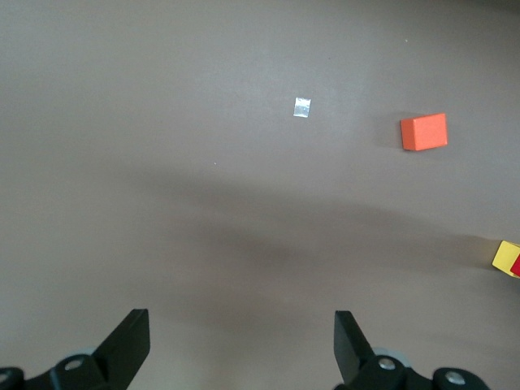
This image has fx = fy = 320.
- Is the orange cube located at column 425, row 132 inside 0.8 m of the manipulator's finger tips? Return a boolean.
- True
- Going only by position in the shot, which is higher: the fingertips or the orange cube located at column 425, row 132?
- The orange cube located at column 425, row 132
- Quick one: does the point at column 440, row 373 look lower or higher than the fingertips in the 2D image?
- Lower
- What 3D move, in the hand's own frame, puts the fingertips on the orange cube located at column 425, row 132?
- 0.258 m to the right, then 0.136 m up, then 0.327 m forward
